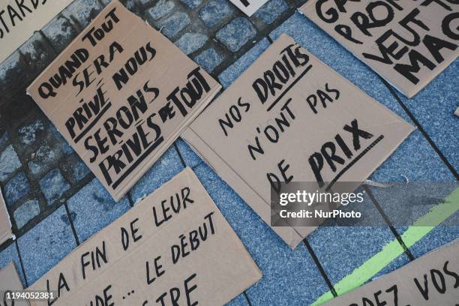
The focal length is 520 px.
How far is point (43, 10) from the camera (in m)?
1.920
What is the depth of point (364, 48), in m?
1.467
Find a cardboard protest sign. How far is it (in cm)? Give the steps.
Location: (292, 130)
Endpoints: (184, 139), (406, 123)
Apparent size = √((406 - 184)² + (139 - 123)²) = 223 px
Actual size ≈ 62.0 cm
Depth = focal length · actual size / apparent size = 520 · 62.0 / 223 = 144.6 cm
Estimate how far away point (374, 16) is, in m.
1.476
